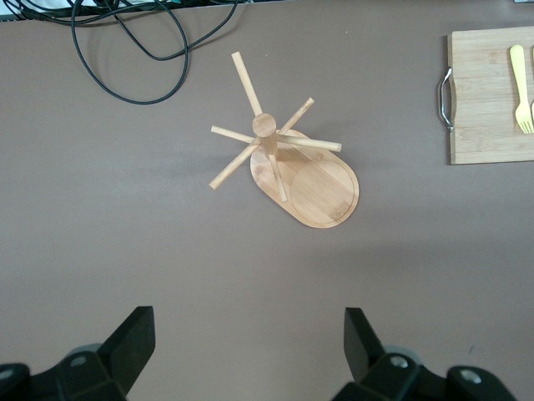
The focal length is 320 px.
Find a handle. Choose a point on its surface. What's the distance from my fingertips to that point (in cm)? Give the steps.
Where the fingertips would meet: at (249, 326), depth ≈ 16.4 cm
Handle: at (516, 50), depth ≈ 57.2 cm
Forward = object depth - fingertip depth = 57.2 - 16.4 = 40.8 cm
Right of the fingertips ≈ 44.9 cm
Down from the fingertips ≈ -33.5 cm
Distance = sqrt(forward^2 + right^2 + down^2) = sqrt(40.8^2 + 44.9^2 + (-33.5)^2) = 69.3 cm
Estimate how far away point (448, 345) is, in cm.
62.2
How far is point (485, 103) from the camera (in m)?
0.584
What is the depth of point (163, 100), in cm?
61.7
